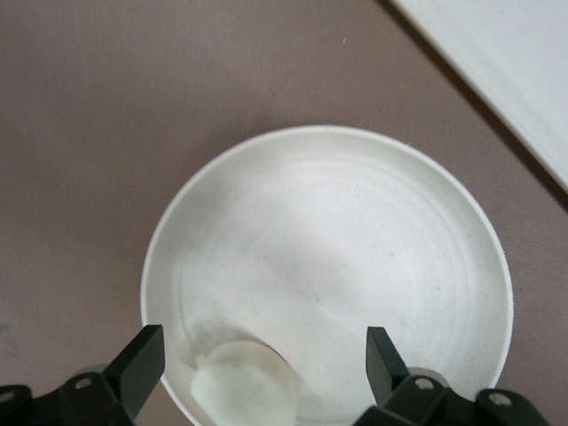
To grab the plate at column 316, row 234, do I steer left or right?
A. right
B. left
A
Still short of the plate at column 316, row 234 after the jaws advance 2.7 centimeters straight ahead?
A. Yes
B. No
A
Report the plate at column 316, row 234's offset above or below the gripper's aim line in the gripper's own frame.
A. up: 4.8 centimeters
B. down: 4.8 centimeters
A
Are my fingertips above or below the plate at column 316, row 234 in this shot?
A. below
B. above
A
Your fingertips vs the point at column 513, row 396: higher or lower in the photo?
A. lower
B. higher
B
